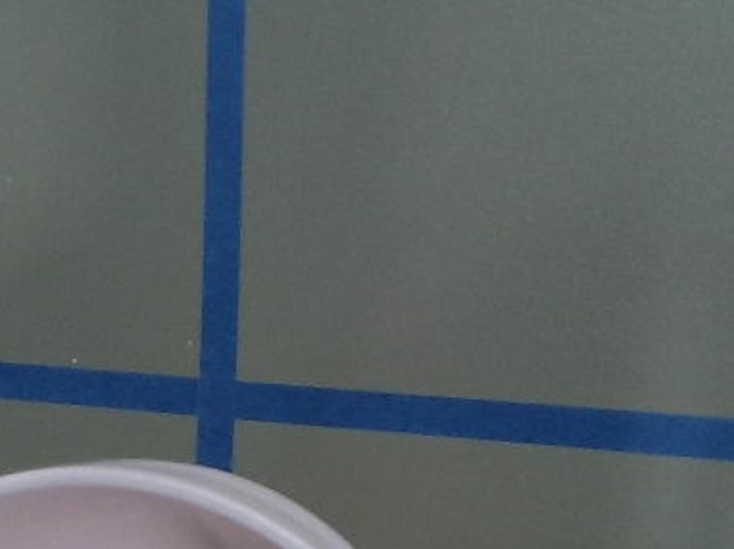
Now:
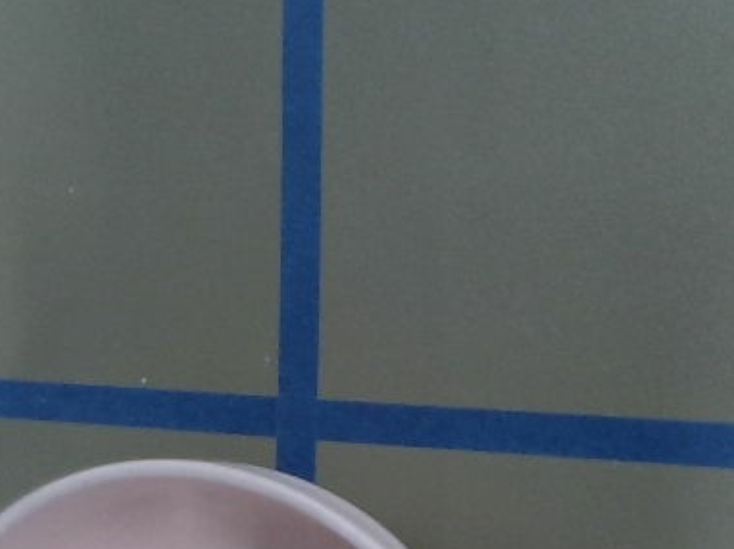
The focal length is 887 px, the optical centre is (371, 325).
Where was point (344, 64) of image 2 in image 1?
[265, 67]
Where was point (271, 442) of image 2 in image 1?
[193, 421]
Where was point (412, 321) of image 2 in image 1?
[324, 309]
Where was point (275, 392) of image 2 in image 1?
[197, 374]
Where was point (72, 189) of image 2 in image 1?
[8, 179]
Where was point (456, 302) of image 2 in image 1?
[364, 292]
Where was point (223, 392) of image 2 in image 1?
[148, 373]
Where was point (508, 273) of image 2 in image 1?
[412, 266]
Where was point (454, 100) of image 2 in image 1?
[365, 104]
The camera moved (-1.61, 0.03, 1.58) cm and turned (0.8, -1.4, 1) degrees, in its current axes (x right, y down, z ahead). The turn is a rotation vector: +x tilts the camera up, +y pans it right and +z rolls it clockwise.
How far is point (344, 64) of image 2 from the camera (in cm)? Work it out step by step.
Match in image 1: (265, 67)
Lens distortion: small
Corrected for the turn = (265, 67) rotated by (-0.8, 1.4, -1) degrees = (283, 83)
Parallax in x = 283 - 344 = -61 px
Pixels from centre = 283 - 371 = -88 px
Depth = (focal length * move right - pixels from centre * move ahead) / parallax = (887 * (-1.61) - (-88) * 1.58) / (-61) = (-1428.07 - (-139.04)) / (-61) = -1289.03 / (-61) = 21.1 cm
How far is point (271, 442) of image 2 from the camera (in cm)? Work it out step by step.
Match in image 1: (193, 421)
Lens distortion: small
Corrected for the turn = (193, 421) rotated by (-0.8, 1.4, -1) degrees = (217, 436)
Parallax in x = 217 - 271 = -54 px
Pixels from centre = 217 - 371 = -154 px
Depth = (focal length * move right - pixels from centre * move ahead) / parallax = (887 * (-1.61) - (-154) * 1.58) / (-54) = (-1428.07 - (-243.32)) / (-54) = -1184.75 / (-54) = 21.9 cm
